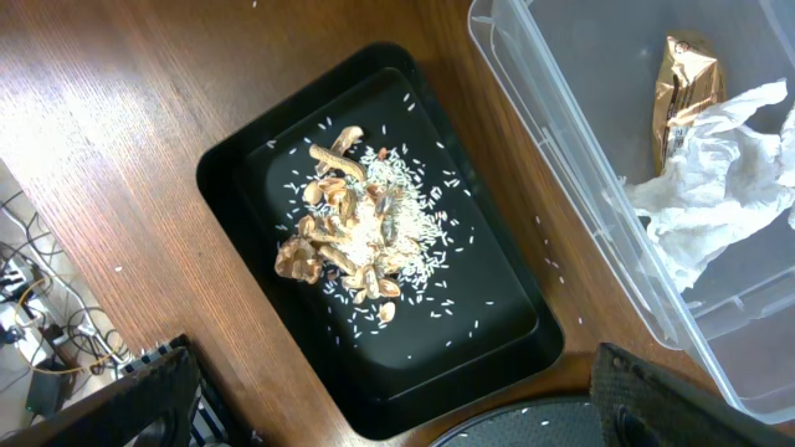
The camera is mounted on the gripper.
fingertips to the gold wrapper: 291 millimeters
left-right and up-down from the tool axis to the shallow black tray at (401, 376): Right: 3 millimeters and down: 211 millimeters
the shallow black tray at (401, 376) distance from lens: 363 millimeters
